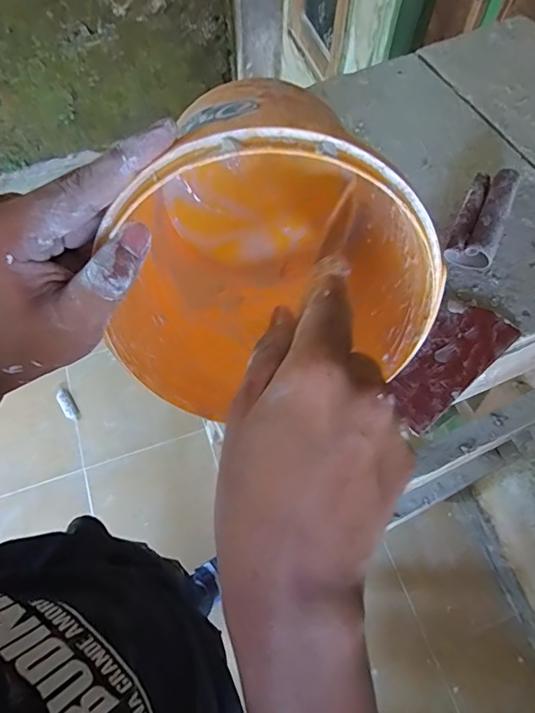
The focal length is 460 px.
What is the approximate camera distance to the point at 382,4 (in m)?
1.062

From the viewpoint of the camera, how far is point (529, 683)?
1151 millimetres

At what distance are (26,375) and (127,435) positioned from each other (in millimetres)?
1306

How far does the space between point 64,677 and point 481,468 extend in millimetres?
873

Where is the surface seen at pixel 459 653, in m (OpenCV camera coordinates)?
(0.505, 0.784, 1.204)

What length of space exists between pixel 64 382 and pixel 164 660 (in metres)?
1.307

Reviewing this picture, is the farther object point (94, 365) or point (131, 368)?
point (94, 365)

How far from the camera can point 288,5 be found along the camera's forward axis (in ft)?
5.027

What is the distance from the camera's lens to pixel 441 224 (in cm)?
40.2

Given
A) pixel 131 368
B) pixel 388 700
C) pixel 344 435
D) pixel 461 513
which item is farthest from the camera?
pixel 461 513

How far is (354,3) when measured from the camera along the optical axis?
1.172 metres

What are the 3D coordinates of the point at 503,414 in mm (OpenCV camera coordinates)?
(349, 86, 677)

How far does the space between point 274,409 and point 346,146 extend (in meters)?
0.106

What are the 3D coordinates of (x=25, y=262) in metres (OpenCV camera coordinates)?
(-0.100, -0.039, 0.188)

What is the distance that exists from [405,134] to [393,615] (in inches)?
50.49

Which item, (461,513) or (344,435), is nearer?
(344,435)

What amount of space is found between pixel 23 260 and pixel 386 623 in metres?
1.424

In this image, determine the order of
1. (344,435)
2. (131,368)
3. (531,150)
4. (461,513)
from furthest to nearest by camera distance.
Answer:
1. (461,513)
2. (531,150)
3. (131,368)
4. (344,435)

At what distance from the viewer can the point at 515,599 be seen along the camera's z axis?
3.918ft

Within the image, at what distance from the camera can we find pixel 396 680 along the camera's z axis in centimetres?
121.1

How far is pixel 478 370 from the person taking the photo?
334 mm

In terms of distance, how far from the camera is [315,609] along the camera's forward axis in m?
0.160

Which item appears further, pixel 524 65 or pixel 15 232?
pixel 524 65
